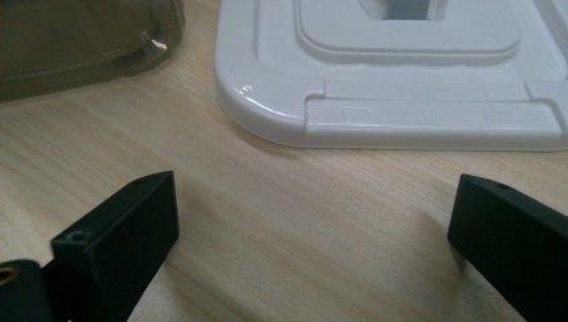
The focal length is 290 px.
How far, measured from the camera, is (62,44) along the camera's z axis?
0.451 ft

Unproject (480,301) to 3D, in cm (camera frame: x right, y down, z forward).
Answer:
(6.0, 4.3, 8.8)

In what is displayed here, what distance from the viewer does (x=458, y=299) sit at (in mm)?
88

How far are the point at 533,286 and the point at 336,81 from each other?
0.09m

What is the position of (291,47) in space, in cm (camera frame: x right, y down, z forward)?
(0.3, -4.9, 12.7)

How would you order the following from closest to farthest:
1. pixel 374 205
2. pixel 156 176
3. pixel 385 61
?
pixel 156 176 → pixel 374 205 → pixel 385 61

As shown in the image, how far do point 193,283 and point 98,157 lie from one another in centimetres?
6.2

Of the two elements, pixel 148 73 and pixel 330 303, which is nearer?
pixel 330 303

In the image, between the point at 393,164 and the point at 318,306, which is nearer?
the point at 318,306

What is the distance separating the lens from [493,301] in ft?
0.29

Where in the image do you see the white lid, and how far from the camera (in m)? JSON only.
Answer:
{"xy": [402, 86], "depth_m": 0.115}

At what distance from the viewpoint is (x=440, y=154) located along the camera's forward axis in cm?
11.1

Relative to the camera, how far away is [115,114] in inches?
4.73

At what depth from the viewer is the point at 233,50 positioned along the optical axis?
11.9 cm

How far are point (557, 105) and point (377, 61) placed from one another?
6.7cm

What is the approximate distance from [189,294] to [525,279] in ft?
0.28

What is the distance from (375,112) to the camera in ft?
0.35

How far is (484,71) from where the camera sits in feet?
0.40
